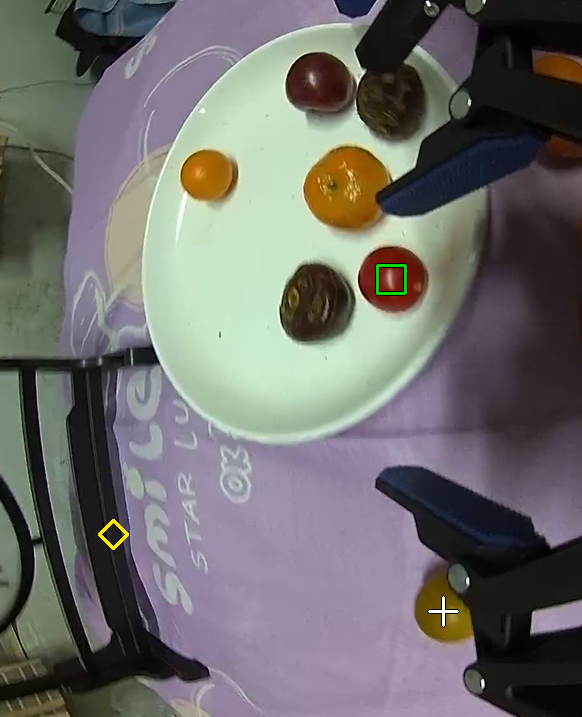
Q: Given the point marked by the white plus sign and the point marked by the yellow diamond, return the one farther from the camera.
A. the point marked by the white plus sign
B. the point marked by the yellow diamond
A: B
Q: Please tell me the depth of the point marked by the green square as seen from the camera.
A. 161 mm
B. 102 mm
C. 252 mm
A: A
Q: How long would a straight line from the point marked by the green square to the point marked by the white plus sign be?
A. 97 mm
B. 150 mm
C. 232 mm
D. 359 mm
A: B
